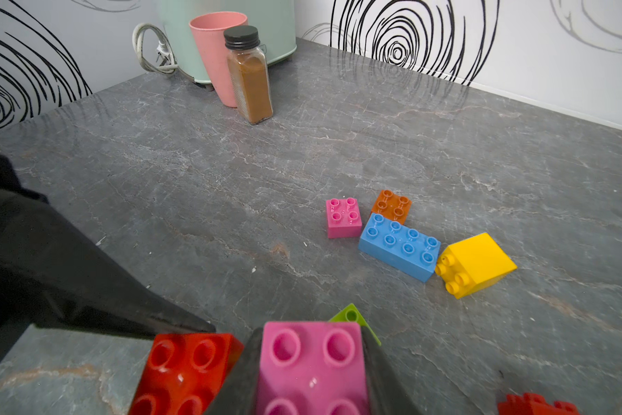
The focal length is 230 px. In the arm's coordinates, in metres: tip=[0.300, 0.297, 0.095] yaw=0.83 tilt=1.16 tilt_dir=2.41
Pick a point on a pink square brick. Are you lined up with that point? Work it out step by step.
Pink square brick: pixel (312, 367)
Spot straight below the gripper: (311, 338)
Offset right in the image ≈ 0.001 m
Offset up in the image ≈ -0.011 m
Image right, in the arm's axes = (cos(yaw), sin(yaw)) = (cos(0.83), sin(0.83)) = (0.675, 0.738)
Image up, in the arm's axes = (-sin(yaw), cos(yaw)) = (-0.738, 0.675)
Move = offset right · image right + offset up · image up = 0.001 · (0.675, 0.738) + (-0.011) · (-0.738, 0.675) = (0.009, -0.007) m
Goal = tip + move = (0.300, 0.297) + (0.009, -0.007) = (0.309, 0.290) m
Distance to move = √(0.009² + (-0.007)²) = 0.011 m
Lined up (within 0.02 m)? 0.011 < 0.02, so yes
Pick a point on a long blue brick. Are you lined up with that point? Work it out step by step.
Long blue brick: pixel (400, 246)
Spot straight below the gripper: (311, 338)
Offset right in the image ≈ 0.075 m
Offset up in the image ≈ 0.084 m
Image right, in the arm's axes = (cos(yaw), sin(yaw)) = (cos(0.83), sin(0.83)) = (0.675, 0.738)
Image up, in the arm's axes = (-sin(yaw), cos(yaw)) = (-0.738, 0.675)
Move = offset right · image right + offset up · image up = 0.075 · (0.675, 0.738) + 0.084 · (-0.738, 0.675) = (-0.011, 0.112) m
Goal = tip + move = (0.300, 0.297) + (-0.011, 0.112) = (0.289, 0.409) m
Distance to move = √((-0.011)² + 0.112²) = 0.113 m
Lined up (within 0.02 m)? 0.113 ≥ 0.02, so no
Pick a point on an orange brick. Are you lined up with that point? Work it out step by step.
Orange brick: pixel (391, 205)
Spot straight below the gripper: (311, 338)
Offset right in the image ≈ 0.077 m
Offset up in the image ≈ 0.128 m
Image right, in the arm's axes = (cos(yaw), sin(yaw)) = (cos(0.83), sin(0.83)) = (0.675, 0.738)
Image up, in the arm's axes = (-sin(yaw), cos(yaw)) = (-0.738, 0.675)
Move = offset right · image right + offset up · image up = 0.077 · (0.675, 0.738) + 0.128 · (-0.738, 0.675) = (-0.042, 0.143) m
Goal = tip + move = (0.300, 0.297) + (-0.042, 0.143) = (0.258, 0.440) m
Distance to move = √((-0.042)² + 0.143²) = 0.149 m
Lined up (within 0.02 m)? 0.149 ≥ 0.02, so no
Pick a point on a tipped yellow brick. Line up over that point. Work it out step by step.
Tipped yellow brick: pixel (475, 264)
Spot straight below the gripper: (311, 338)
Offset right in the image ≈ 0.125 m
Offset up in the image ≈ 0.062 m
Image right, in the arm's axes = (cos(yaw), sin(yaw)) = (cos(0.83), sin(0.83)) = (0.675, 0.738)
Image up, in the arm's axes = (-sin(yaw), cos(yaw)) = (-0.738, 0.675)
Move = offset right · image right + offset up · image up = 0.125 · (0.675, 0.738) + 0.062 · (-0.738, 0.675) = (0.039, 0.134) m
Goal = tip + move = (0.300, 0.297) + (0.039, 0.134) = (0.339, 0.431) m
Distance to move = √(0.039² + 0.134²) = 0.140 m
Lined up already (within 0.02 m)? 0.140 ≥ 0.02, so no
